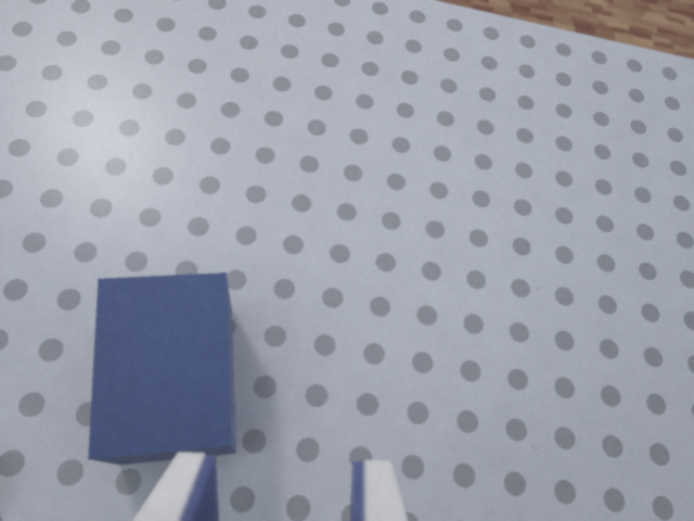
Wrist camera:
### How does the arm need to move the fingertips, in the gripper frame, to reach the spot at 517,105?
right by 0.077 m, up by 0.052 m, forward by 0.164 m

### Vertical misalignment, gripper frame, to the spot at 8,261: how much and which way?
up by 0.010 m

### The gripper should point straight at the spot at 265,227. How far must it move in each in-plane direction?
left by 0.020 m, up by 0.016 m

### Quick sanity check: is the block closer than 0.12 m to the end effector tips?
yep

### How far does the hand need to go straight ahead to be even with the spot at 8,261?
0.090 m

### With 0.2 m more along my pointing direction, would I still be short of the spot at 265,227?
nope

